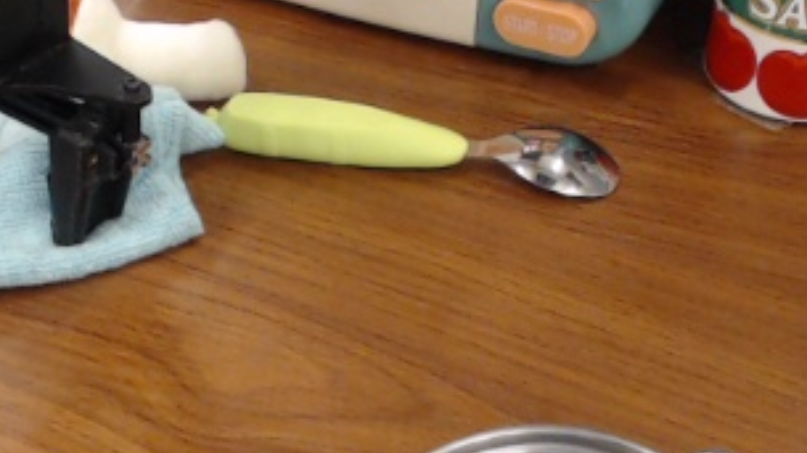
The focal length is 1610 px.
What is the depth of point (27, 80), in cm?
48.6
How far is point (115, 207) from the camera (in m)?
0.539
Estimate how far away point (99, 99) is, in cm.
48.9
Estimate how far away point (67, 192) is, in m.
0.511
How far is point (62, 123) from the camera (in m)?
0.503
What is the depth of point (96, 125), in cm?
49.8
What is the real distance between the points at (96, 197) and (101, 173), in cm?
2.2
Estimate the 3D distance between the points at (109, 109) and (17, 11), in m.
0.040
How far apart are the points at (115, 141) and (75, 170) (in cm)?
1.6
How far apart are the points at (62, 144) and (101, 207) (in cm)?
4.2
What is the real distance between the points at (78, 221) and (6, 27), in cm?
6.8
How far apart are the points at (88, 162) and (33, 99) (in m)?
0.030
